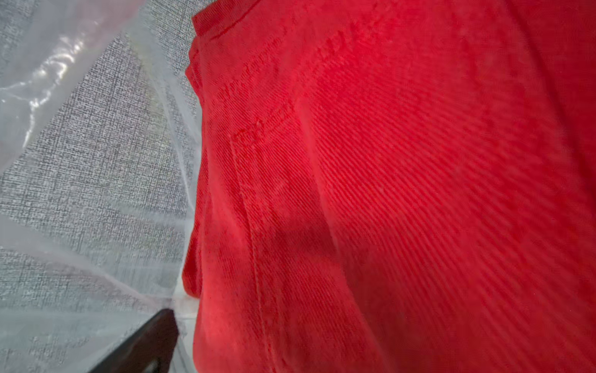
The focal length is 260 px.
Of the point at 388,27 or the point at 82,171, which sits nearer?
the point at 388,27

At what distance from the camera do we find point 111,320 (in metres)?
0.54

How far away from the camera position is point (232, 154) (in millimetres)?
139

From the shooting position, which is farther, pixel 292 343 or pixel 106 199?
pixel 106 199

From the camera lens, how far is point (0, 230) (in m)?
0.43

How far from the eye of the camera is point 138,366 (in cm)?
7.6

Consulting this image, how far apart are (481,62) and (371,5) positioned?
0.04m

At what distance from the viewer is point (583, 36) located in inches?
1.95

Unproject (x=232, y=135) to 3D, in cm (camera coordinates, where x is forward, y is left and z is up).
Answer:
(14.1, 3.6, 2.6)

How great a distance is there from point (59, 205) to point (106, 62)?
0.846 ft

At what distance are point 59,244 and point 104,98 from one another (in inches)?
10.36

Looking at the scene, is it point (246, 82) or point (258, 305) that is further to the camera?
point (246, 82)

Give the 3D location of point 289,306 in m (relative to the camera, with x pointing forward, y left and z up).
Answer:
(0.103, 0.003, -0.044)

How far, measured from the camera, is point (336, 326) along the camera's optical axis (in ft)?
0.28

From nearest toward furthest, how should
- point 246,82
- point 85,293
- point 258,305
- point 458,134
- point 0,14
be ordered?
point 458,134
point 258,305
point 246,82
point 0,14
point 85,293

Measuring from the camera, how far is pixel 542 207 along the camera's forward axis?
0.05m

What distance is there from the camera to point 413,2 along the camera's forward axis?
0.07m

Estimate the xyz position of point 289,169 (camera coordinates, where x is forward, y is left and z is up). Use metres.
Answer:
(0.112, 0.004, 0.007)

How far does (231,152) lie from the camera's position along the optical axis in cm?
14.1

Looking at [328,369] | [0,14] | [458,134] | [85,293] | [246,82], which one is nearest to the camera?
[458,134]

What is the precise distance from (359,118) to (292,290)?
6.7 cm

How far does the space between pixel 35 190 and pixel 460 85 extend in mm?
626

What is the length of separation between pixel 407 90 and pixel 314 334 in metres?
0.08
